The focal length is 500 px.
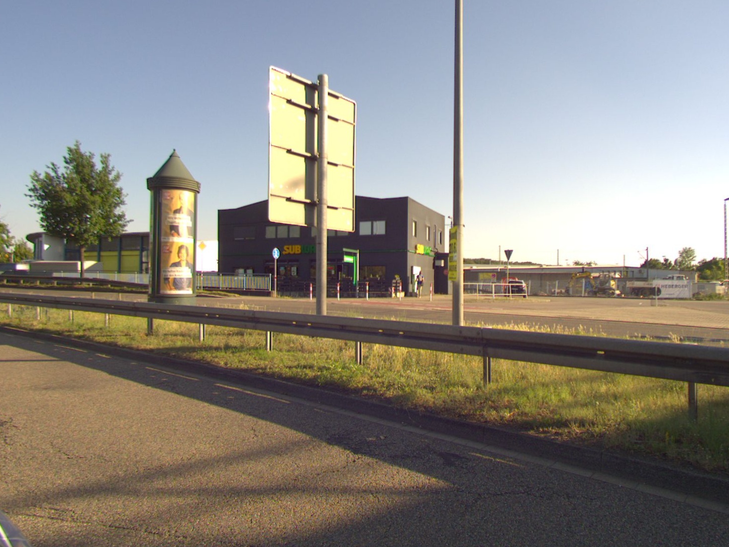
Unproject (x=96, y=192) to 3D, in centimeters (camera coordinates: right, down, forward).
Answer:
(-1917, -564, 3648)

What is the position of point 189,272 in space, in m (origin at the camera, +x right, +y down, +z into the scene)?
(-5.93, -0.04, 17.19)

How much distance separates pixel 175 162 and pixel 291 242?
78.7 ft

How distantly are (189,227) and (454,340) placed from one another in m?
13.8

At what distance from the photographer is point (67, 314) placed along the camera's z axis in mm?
13496

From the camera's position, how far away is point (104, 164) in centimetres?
3603

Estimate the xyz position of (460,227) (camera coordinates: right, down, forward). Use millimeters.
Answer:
(1646, -759, 8448)

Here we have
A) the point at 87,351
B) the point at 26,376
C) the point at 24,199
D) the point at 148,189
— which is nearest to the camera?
the point at 26,376

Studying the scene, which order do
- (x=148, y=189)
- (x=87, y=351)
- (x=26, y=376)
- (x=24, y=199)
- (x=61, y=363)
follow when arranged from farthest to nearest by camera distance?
1. (x=24, y=199)
2. (x=148, y=189)
3. (x=87, y=351)
4. (x=61, y=363)
5. (x=26, y=376)

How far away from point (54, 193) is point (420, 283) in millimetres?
25640

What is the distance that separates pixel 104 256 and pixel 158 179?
45620 mm

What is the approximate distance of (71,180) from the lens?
113 feet

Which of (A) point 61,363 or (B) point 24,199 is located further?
(B) point 24,199

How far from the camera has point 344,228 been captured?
11.5 m

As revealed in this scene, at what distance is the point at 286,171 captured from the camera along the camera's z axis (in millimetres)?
10247

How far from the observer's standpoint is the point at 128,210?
122 feet

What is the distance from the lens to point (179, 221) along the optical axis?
665 inches

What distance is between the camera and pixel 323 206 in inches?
416

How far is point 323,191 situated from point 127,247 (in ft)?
168

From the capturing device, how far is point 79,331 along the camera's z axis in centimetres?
1162

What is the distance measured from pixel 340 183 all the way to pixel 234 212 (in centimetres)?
3443

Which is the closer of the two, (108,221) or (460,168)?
(460,168)

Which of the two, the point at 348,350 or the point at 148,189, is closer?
the point at 348,350
